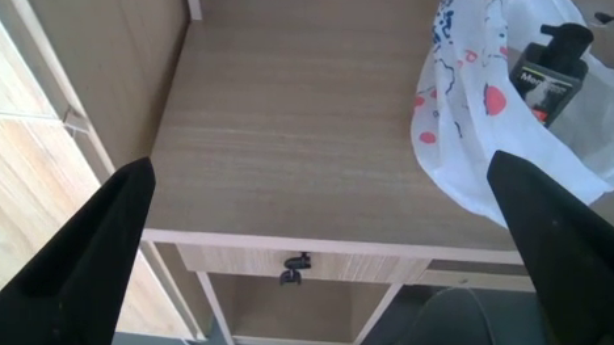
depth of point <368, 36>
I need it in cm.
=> about 60.8 cm
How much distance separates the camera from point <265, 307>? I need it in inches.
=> about 38.3 in
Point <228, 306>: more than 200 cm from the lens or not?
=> nope
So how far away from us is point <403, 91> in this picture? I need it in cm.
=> about 54.9 cm
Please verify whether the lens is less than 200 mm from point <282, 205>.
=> nope
